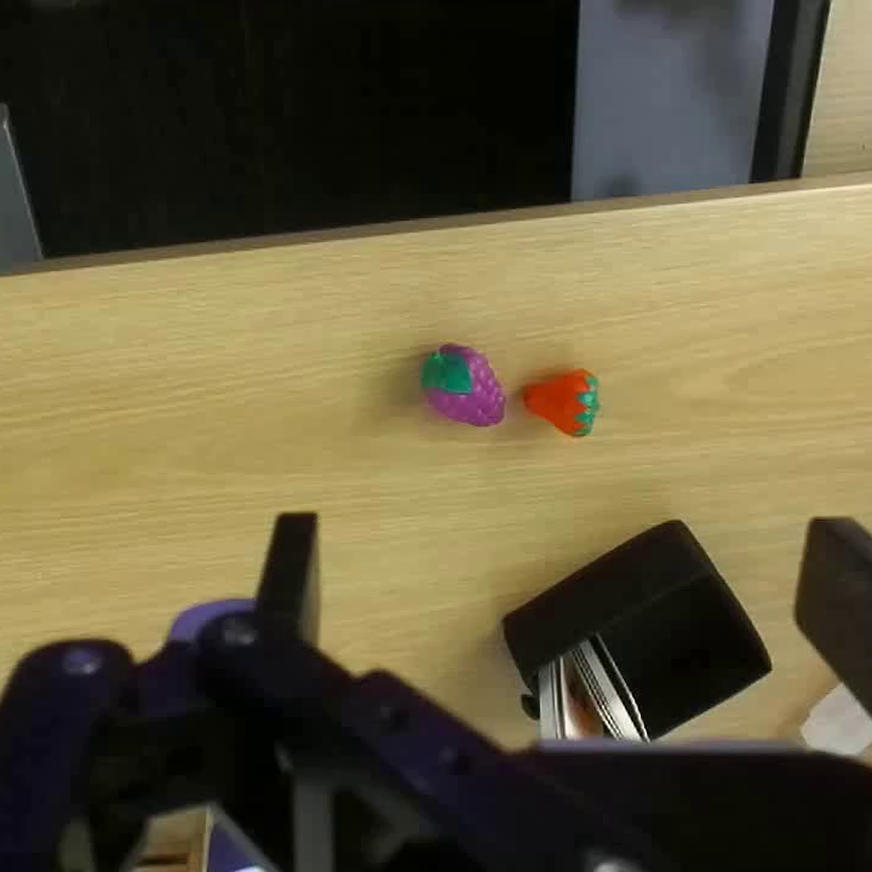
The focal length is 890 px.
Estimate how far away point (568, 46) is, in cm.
127.0
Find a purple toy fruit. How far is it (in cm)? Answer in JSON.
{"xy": [462, 385], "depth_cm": 57.0}
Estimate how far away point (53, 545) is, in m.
0.635
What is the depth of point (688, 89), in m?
0.920
